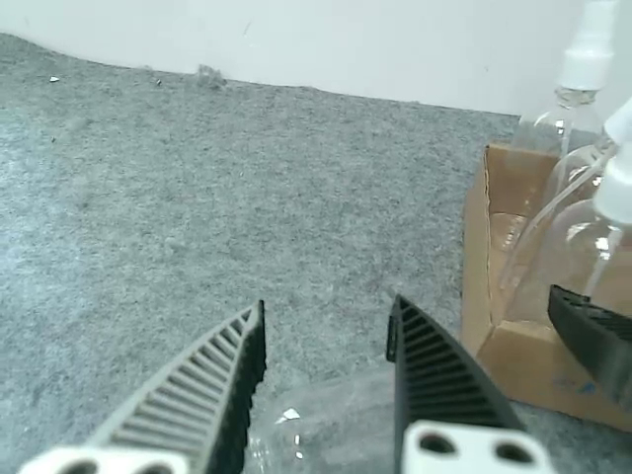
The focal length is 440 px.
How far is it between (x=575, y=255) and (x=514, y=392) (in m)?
0.074

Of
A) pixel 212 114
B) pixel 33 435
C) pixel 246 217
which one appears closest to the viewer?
pixel 33 435

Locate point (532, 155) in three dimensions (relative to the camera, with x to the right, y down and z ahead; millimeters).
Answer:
(140, -54, 290)

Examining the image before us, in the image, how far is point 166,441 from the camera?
7.8 cm

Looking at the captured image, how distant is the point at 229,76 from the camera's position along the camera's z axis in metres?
0.466

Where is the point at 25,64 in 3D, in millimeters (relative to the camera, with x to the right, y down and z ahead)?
(-305, -182, 467)

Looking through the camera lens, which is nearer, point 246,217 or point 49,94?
point 246,217

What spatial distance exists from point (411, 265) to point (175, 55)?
343 mm

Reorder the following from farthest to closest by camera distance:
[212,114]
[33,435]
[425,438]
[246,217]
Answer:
1. [212,114]
2. [246,217]
3. [33,435]
4. [425,438]

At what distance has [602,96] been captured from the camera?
41.6 cm

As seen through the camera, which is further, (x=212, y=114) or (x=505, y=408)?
(x=212, y=114)

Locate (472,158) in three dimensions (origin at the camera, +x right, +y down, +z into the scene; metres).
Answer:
(0.134, -0.069, 0.384)

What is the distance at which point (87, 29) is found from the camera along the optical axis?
1.533ft

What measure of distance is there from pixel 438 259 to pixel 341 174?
11.0 cm

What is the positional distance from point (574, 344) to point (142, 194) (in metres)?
0.286

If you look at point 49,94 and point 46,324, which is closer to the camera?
point 46,324

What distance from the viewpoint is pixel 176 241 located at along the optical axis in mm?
295

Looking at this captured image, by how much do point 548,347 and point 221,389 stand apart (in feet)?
0.506

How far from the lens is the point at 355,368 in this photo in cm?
23.2

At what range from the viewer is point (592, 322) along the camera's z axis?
155 millimetres

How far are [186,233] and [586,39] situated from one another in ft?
0.837

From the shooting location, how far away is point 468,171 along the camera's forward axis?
369 millimetres

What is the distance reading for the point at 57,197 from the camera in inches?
12.72
